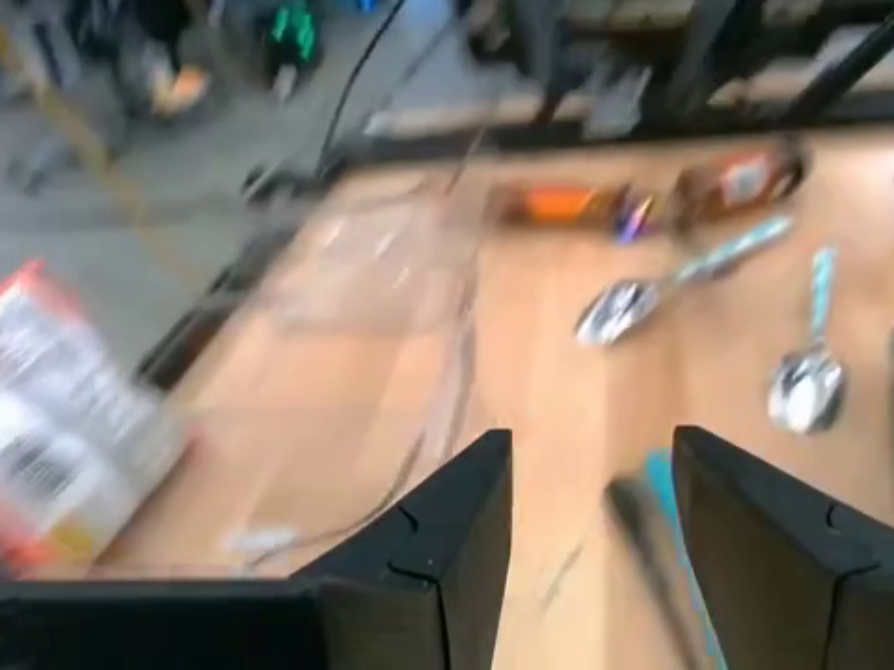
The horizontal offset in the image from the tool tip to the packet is 23.7 centimetres left.
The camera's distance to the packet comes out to 27.1 centimetres.
